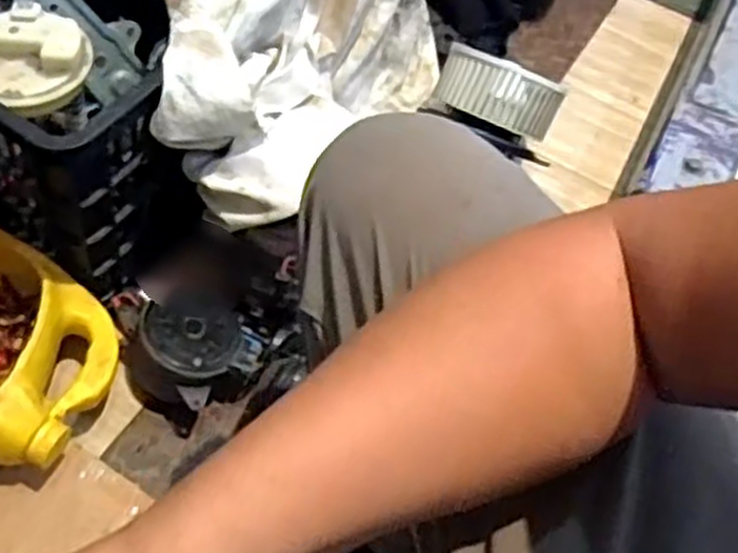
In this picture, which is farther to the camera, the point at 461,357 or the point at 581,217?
the point at 581,217

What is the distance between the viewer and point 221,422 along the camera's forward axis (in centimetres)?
82.6

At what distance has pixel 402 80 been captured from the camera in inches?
43.04

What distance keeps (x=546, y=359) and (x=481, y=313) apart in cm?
2.8

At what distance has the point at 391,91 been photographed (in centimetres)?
108.9

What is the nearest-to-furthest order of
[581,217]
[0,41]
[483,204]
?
[581,217] → [483,204] → [0,41]

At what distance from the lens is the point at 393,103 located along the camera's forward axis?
3.593 feet

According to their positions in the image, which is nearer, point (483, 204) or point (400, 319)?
point (400, 319)

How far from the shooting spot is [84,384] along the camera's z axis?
0.746m

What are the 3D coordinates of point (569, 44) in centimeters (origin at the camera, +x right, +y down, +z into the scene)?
(29.1, -34.1, 124.6)

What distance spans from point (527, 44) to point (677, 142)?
0.330m

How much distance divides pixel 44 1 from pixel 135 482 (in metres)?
0.473

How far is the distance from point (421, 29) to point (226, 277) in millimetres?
466

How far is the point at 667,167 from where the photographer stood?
3.155 feet

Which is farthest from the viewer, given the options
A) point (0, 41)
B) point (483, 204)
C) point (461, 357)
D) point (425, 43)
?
point (425, 43)

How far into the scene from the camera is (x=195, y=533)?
0.282 meters

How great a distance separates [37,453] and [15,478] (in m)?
0.062

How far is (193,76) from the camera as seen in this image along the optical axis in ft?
2.231

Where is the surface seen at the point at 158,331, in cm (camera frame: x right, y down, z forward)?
(-19.8, 5.2, 77.2)

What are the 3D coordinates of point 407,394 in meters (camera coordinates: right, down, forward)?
(0.013, 0.043, 0.310)

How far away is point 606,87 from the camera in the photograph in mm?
1200

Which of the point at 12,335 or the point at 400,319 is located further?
the point at 12,335

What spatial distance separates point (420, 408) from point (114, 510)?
0.519 meters
